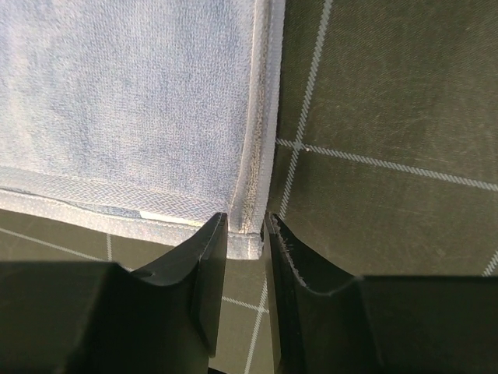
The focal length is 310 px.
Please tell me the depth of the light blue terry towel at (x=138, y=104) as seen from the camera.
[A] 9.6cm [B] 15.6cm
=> [B] 15.6cm
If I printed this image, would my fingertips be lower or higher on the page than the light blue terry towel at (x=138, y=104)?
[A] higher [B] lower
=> [B] lower
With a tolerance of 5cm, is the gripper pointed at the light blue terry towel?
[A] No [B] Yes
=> [A] No
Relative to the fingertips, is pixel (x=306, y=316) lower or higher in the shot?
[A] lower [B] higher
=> [A] lower
